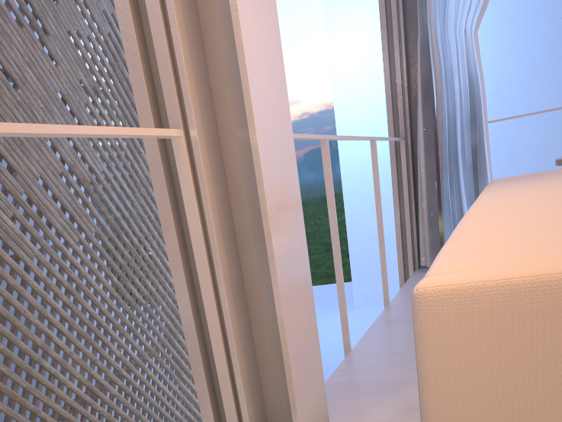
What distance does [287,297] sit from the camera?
0.89 metres

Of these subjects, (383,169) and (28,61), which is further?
(383,169)

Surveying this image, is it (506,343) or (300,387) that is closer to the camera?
(506,343)

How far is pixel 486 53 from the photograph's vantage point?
335 inches

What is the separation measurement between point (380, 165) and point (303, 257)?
26.6 ft

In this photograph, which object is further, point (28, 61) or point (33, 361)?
point (28, 61)

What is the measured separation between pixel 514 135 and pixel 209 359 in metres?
8.09

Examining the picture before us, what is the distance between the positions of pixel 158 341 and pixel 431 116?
2466mm

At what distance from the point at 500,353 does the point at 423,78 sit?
2.30 metres

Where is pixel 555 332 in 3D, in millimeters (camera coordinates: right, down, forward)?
(122, 52, 285)

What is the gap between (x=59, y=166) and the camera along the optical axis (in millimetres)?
3400

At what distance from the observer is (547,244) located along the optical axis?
35 cm

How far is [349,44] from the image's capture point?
29.5 ft

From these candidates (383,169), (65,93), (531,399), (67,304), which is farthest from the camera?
(383,169)

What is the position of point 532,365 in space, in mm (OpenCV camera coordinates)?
(116, 68, 288)

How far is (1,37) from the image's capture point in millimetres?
3171

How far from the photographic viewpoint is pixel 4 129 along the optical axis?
1.89 ft

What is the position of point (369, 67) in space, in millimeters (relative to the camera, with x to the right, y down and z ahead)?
(1069, -1612, 8926)

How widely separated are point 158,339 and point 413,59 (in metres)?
2.42

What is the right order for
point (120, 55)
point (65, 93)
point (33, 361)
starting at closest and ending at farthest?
point (33, 361), point (65, 93), point (120, 55)

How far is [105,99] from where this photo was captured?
13.3 feet

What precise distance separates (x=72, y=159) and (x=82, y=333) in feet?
2.93

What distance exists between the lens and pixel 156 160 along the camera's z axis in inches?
35.6
